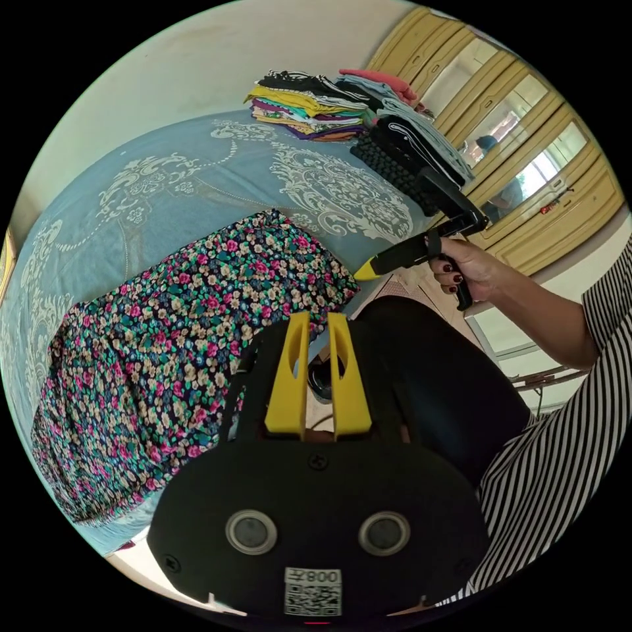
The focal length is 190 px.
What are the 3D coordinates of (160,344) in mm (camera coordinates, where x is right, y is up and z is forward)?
(-210, -29, 193)

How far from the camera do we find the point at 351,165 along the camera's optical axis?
0.546 metres

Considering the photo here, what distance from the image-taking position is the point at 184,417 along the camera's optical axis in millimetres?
172

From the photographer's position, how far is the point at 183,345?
7.86 inches

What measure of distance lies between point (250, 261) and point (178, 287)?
0.117 meters

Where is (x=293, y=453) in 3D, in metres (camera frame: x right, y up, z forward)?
(-0.008, -0.041, 0.049)

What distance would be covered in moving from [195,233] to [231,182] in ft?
0.619

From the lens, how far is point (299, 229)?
316 mm

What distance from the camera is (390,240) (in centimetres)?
43.1

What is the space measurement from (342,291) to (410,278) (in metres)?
1.378

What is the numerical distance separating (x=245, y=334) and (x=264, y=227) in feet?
0.627

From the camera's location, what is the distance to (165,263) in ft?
0.738

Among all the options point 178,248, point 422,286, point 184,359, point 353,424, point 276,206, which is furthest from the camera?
point 422,286

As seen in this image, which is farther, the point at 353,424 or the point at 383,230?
the point at 383,230

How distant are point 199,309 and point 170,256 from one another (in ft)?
0.398

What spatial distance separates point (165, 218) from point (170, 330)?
0.854ft

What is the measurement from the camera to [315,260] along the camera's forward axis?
0.996 ft

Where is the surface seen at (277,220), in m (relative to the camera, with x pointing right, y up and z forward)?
(-0.075, 0.188, 0.310)

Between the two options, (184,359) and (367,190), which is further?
(367,190)

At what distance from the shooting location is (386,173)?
1.879 feet

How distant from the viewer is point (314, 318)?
0.892ft

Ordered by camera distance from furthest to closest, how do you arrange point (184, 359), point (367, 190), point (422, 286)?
1. point (422, 286)
2. point (367, 190)
3. point (184, 359)

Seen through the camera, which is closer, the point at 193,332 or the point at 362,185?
the point at 193,332
